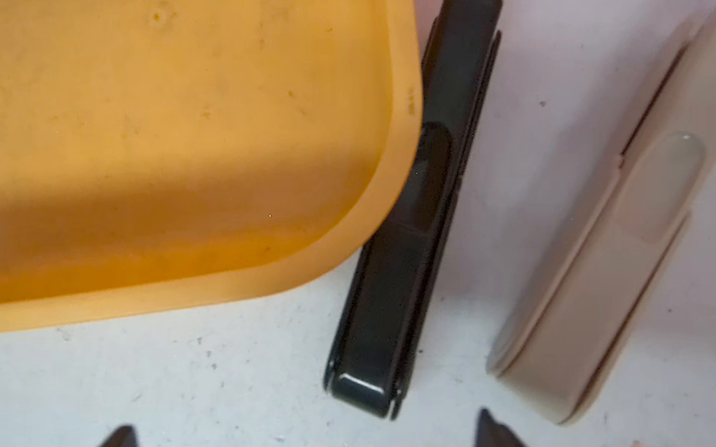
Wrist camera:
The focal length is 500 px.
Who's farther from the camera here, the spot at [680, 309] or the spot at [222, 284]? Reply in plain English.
As for the spot at [680, 309] and the spot at [222, 284], the farther away is the spot at [680, 309].
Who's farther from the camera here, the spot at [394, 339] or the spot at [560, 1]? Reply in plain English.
As for the spot at [394, 339] and the spot at [560, 1], the farther away is the spot at [560, 1].
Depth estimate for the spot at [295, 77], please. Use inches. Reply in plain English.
The distance from the camera to the spot at [295, 77] is 8.3in.
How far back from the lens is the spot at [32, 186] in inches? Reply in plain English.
In this image, the depth of the spot at [32, 186] is roughly 8.6in.
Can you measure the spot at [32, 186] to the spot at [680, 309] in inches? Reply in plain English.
distance from the spot at [32, 186] to the spot at [680, 309] is roughly 10.7in
